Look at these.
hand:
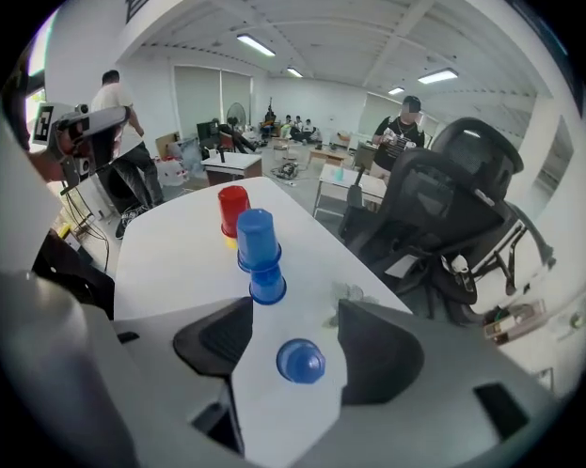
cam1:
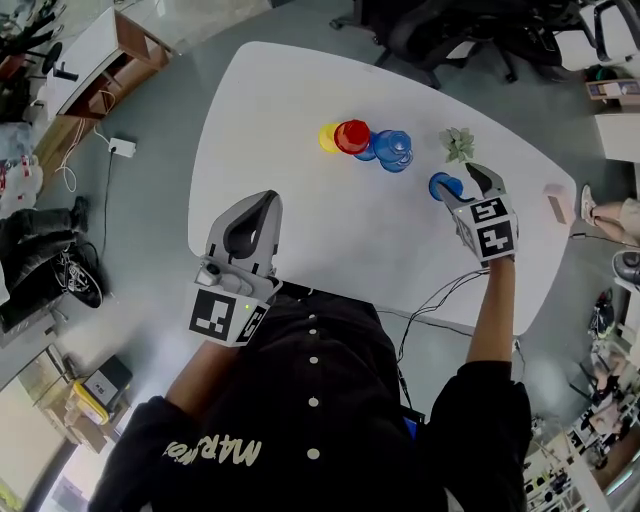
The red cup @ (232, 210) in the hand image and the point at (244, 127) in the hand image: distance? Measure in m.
6.04 meters
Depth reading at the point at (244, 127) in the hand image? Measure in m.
4.40 meters
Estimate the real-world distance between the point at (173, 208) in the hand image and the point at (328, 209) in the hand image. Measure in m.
1.51 meters
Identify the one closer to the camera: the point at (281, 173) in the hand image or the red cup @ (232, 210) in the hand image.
the red cup @ (232, 210) in the hand image
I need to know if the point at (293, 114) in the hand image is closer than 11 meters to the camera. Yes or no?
yes
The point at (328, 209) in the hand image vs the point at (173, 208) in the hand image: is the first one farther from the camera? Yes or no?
yes
